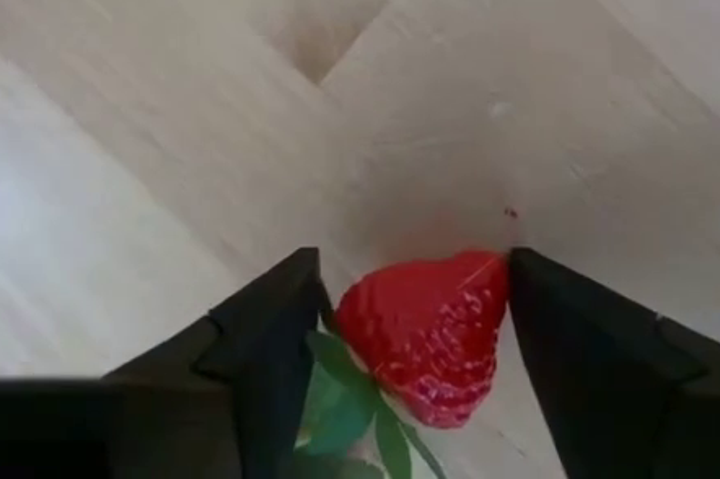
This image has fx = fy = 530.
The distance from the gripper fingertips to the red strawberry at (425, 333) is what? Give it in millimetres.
About 20 mm.
